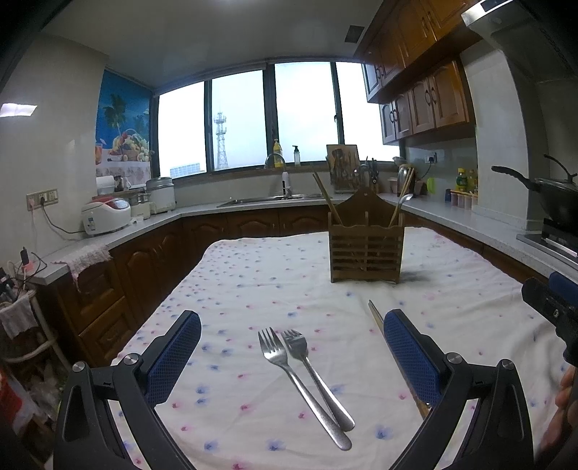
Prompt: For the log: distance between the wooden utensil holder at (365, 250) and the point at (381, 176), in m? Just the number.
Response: 1.88

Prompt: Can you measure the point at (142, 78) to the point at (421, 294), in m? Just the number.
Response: 2.80

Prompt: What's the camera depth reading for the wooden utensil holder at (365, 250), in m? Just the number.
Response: 0.40

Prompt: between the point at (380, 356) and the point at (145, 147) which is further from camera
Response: point at (145, 147)

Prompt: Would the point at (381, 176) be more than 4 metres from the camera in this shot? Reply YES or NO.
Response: NO.

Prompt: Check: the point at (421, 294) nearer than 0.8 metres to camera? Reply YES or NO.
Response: YES.

